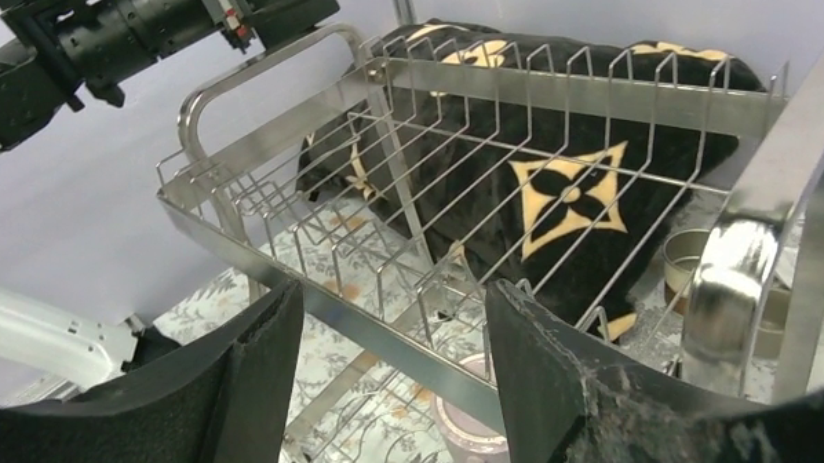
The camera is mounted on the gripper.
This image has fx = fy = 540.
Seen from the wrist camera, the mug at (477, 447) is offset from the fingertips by 6.6 cm right.
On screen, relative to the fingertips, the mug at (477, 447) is lower.
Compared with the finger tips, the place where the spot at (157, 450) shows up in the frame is lower.
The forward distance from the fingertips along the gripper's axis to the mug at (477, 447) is 5.8 cm.
